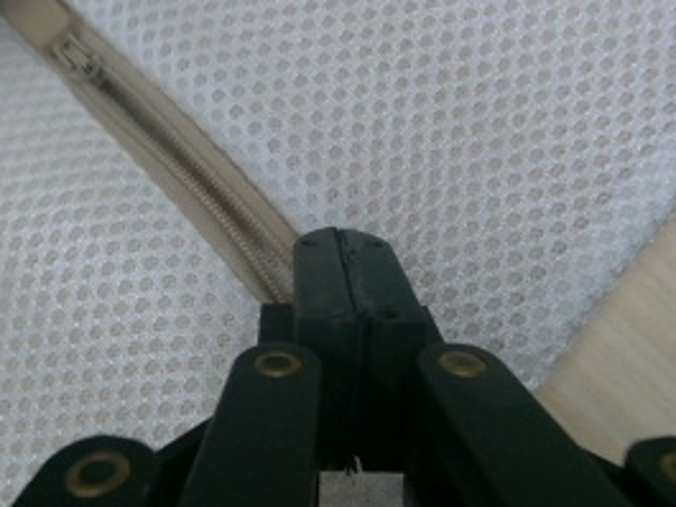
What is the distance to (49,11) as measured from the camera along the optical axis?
127mm

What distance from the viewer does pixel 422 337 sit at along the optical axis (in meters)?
0.076

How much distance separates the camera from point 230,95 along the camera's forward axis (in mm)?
122

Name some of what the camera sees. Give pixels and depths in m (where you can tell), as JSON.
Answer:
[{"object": "zipper", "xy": [159, 131], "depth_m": 0.121}, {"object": "mesh", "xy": [462, 80]}]

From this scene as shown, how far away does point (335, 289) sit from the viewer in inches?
3.19

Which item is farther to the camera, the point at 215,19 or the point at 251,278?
the point at 215,19

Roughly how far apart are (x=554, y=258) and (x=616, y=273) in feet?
0.041

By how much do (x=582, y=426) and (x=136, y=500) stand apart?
3.57 inches

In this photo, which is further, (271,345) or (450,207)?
(450,207)

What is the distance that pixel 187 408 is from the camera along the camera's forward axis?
9.4 cm

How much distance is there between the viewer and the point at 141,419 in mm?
97

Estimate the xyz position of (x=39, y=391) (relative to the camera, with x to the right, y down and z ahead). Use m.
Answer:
(-0.062, 0.029, 0.111)

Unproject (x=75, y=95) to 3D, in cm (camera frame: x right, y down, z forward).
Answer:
(-6.1, -3.7, 12.4)

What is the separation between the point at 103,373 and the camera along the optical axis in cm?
11.1

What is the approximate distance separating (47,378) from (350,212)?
7.2cm

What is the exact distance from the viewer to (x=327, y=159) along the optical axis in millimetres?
120

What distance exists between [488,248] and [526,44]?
4.7 centimetres

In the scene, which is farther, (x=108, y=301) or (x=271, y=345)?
(x=108, y=301)
